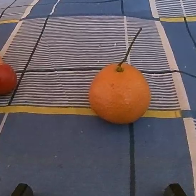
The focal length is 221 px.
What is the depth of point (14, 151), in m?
0.138
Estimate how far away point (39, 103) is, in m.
0.164
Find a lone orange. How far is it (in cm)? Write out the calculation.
Location: (119, 93)
Edges: (91, 82), (143, 74)
Span in pixels = sqrt((143 - 91)^2 + (82 - 74)^2) = 53 px
Physical span ≈ 3.3 cm
Distance = focal length * physical span / span in pixels = 221 * 3.3 / 53 = 13.8 cm
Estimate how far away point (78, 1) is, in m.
0.279
